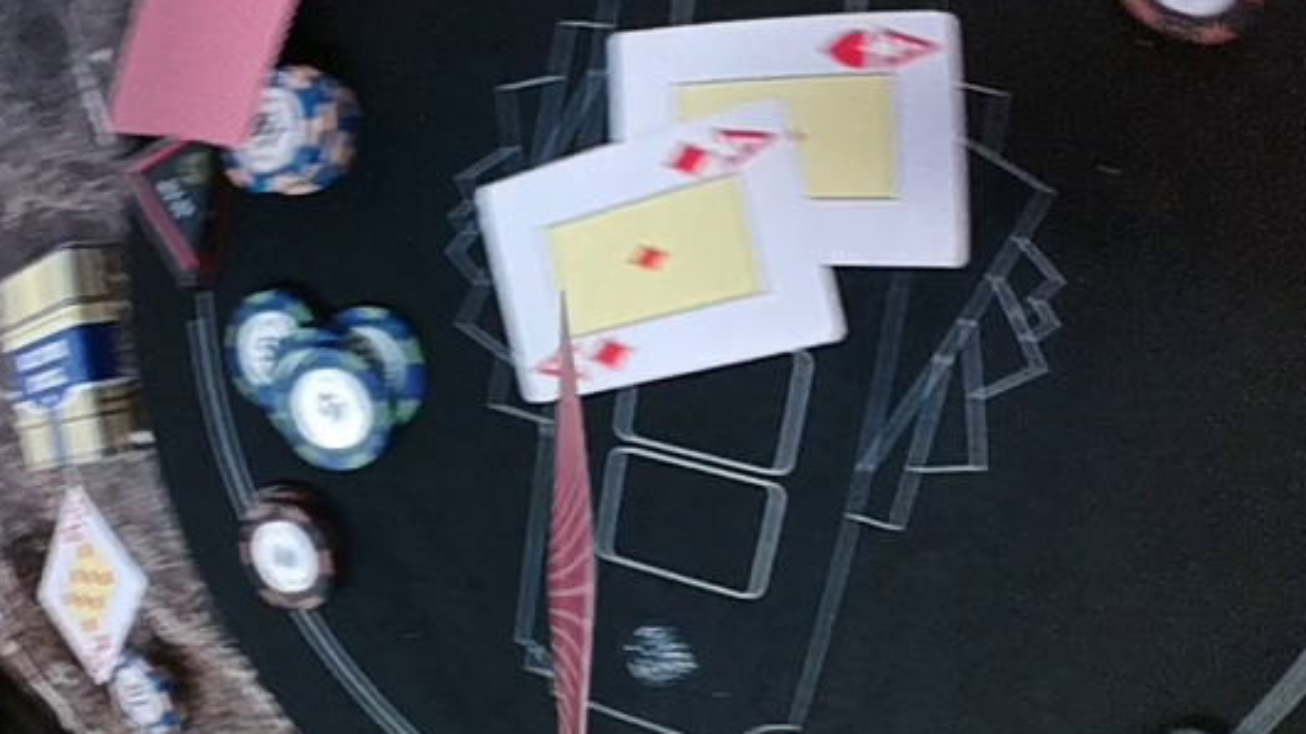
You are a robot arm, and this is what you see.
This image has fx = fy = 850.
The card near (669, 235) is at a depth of 21.6 centimetres.
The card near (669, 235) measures 6.2 centimetres across.
